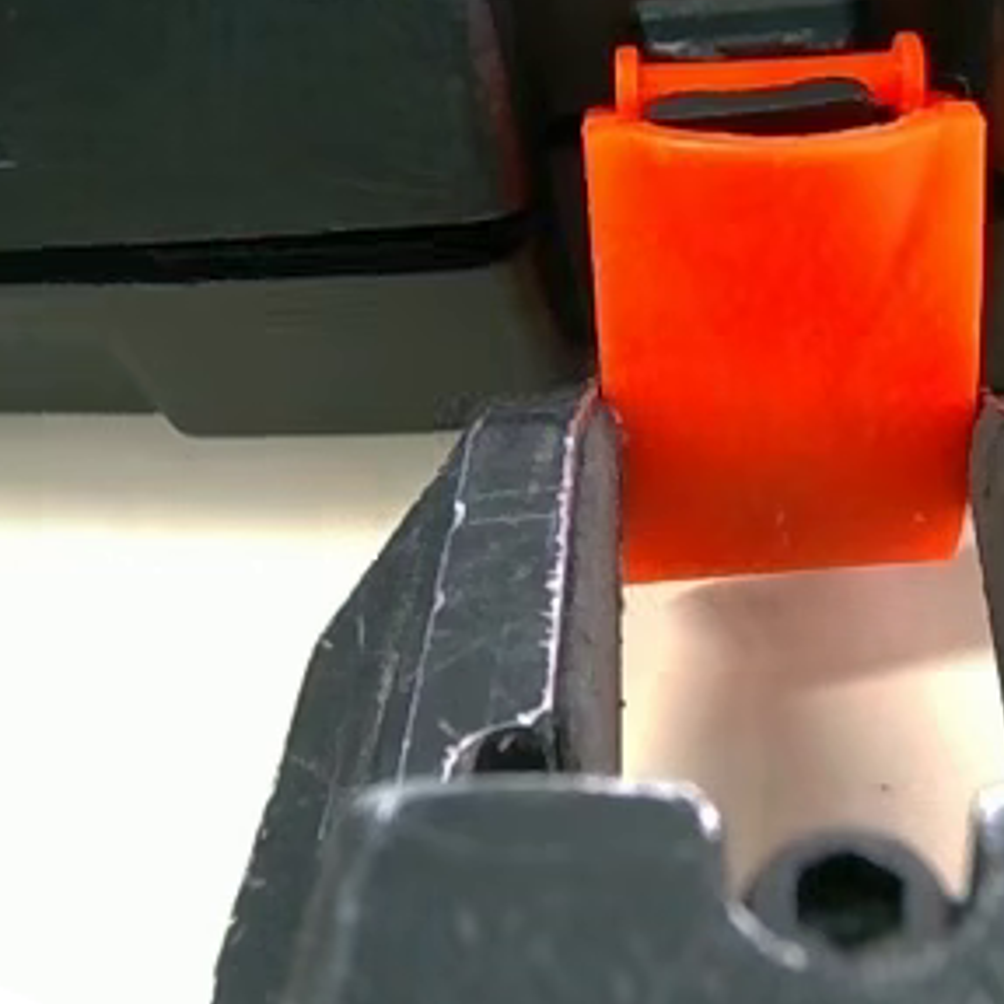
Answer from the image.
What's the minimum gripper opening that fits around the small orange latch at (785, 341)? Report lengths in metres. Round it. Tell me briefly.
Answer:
The span of the small orange latch at (785, 341) from edge to edge is 0.03 metres.
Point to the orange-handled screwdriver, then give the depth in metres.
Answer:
This photo doesn't show any orange-handled screwdriver.
